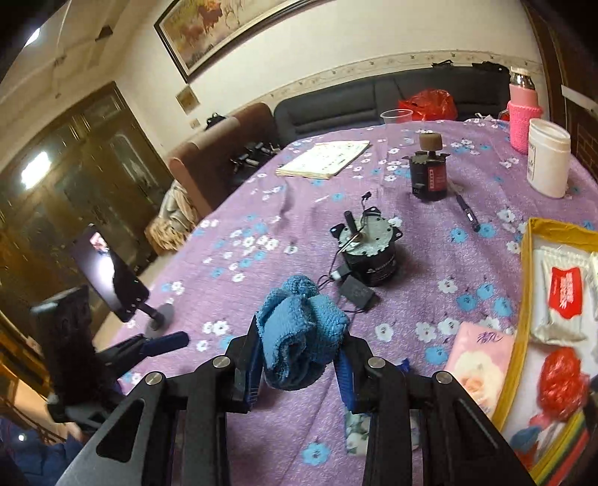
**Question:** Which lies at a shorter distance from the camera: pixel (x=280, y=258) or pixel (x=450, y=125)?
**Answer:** pixel (x=280, y=258)

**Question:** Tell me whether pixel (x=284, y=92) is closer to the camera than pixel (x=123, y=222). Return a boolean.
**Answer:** true

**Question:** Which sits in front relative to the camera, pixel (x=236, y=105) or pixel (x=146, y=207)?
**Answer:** pixel (x=236, y=105)

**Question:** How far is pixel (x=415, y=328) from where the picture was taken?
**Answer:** 0.18 m

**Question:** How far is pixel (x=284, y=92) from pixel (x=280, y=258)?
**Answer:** 1.81 m

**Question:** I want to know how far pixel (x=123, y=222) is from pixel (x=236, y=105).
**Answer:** 2.11 m

